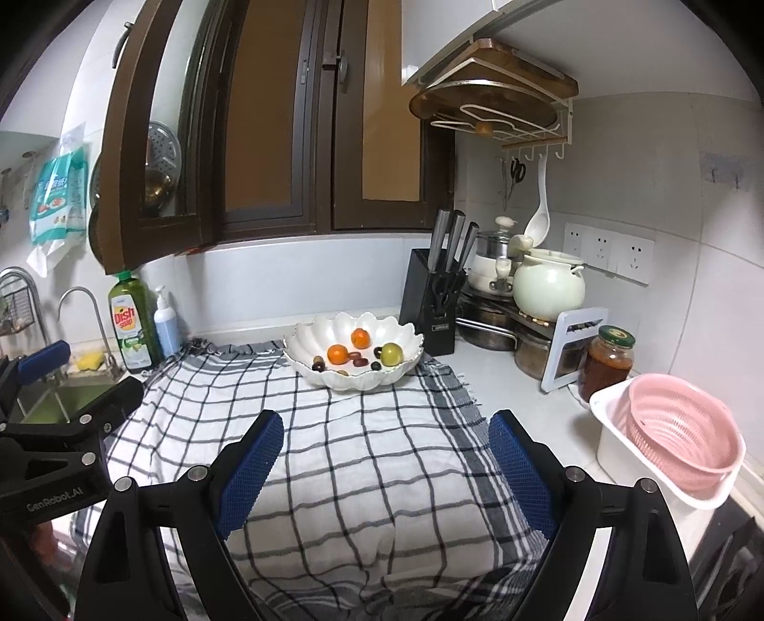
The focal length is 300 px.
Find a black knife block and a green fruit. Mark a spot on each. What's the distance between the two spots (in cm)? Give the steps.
Black knife block: at (433, 320), depth ≈ 64.0 cm
Green fruit: at (391, 357), depth ≈ 58.9 cm
Difference in the image plane ≈ 12.0 cm
Depth difference = 64.0 - 58.9 = 5.1 cm
Total distance = sqrt(difference in the image plane^2 + depth difference^2) = sqrt(12.0^2 + 5.1^2) = 13.0 cm
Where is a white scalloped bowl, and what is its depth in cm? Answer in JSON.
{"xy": [311, 339], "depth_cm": 65.3}
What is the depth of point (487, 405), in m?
0.494
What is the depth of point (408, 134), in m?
0.707
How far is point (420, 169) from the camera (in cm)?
75.7
